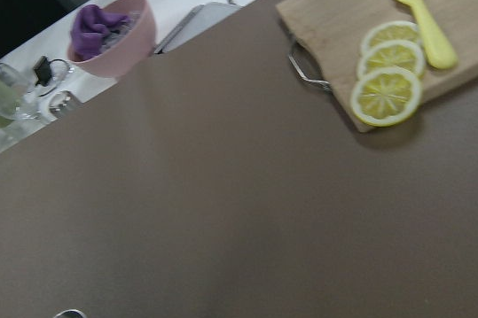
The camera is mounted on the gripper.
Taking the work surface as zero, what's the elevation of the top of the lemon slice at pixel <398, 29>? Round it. Around 0.02 meters.
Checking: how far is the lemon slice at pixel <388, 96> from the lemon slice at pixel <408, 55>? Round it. Around 0.05 meters.
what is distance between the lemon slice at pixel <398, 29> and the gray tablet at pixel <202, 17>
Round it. Around 0.44 meters.
